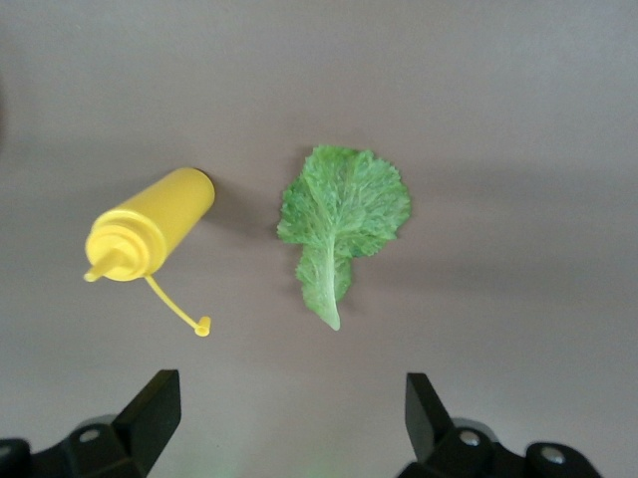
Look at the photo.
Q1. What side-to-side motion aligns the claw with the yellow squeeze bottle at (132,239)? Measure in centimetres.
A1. Left: 10.3 centimetres

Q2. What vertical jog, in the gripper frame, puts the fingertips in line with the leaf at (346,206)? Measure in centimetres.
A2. Up: 6.8 centimetres

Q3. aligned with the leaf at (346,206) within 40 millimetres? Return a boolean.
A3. False

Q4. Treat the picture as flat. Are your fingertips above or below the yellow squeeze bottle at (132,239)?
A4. Below

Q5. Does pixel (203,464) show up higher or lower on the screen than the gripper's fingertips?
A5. Lower

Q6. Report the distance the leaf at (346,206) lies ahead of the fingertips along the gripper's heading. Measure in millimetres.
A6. 198 millimetres

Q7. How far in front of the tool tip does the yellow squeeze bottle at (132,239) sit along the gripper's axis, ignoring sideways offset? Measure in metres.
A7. 0.075 metres

